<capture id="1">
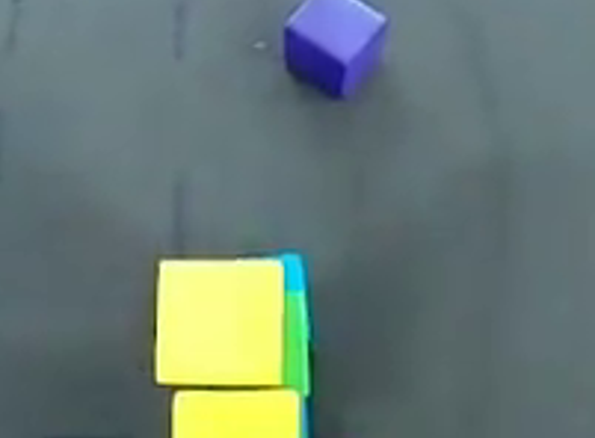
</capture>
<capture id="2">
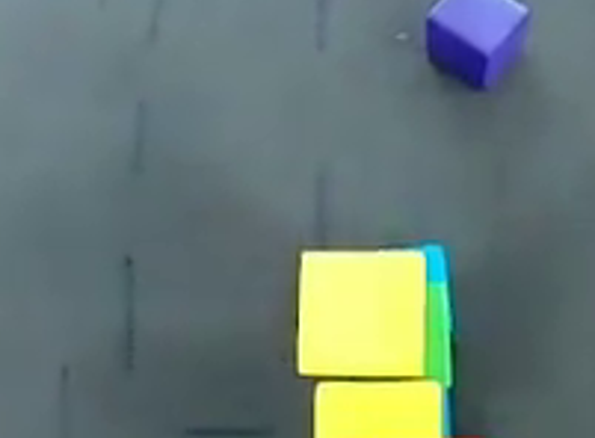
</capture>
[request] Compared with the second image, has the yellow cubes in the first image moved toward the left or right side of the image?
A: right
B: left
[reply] B
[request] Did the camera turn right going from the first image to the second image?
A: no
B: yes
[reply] A
